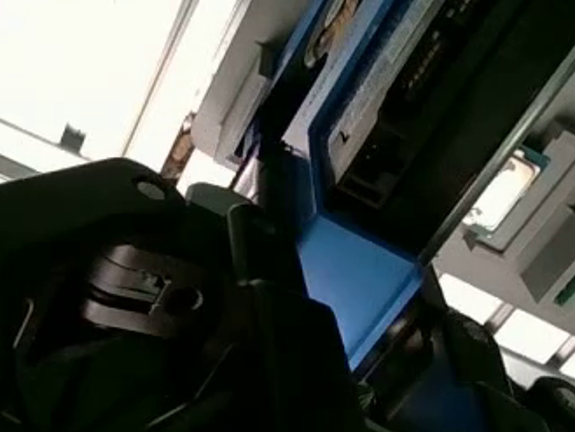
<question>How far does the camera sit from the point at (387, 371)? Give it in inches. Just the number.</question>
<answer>5.2</answer>
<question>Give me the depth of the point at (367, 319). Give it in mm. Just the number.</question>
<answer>124</answer>
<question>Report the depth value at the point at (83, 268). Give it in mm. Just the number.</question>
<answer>100</answer>
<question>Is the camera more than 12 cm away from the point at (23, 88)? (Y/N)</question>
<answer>Y</answer>
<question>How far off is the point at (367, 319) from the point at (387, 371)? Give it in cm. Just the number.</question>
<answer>1.4</answer>
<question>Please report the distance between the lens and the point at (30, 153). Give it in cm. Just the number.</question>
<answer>27.4</answer>
